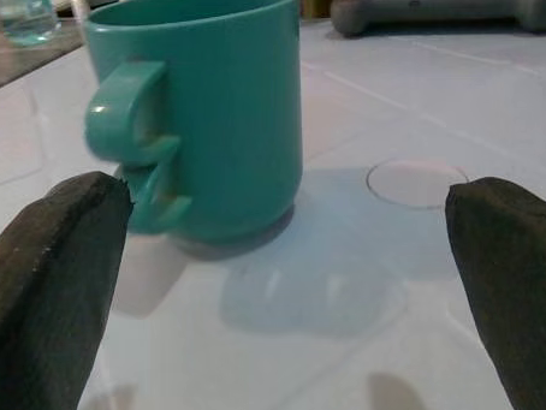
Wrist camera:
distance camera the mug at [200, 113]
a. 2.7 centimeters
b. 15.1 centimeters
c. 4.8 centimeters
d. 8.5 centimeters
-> b
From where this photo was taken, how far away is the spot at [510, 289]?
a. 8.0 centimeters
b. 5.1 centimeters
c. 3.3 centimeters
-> a
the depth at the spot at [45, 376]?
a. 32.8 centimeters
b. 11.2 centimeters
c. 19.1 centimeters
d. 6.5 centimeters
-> d
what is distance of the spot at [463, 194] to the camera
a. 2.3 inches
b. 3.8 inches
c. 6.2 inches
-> b
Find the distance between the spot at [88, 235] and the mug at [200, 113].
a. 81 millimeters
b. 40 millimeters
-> a
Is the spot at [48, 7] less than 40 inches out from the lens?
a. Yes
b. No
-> a
